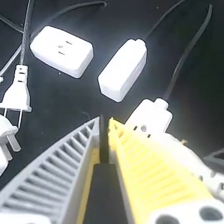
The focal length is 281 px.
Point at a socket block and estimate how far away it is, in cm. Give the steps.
Position in the image: (62, 50)
Endpoints: (34, 37), (89, 63)
Apparent size = sqrt((89 - 34)^2 + (63 - 37)^2) = 61 px
Real size ≈ 5.3 cm
Depth = focal length * real size / apparent size = 281 * 5.3 / 61 = 24.4 cm
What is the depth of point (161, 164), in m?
0.09
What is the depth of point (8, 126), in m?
0.21
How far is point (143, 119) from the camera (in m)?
0.22
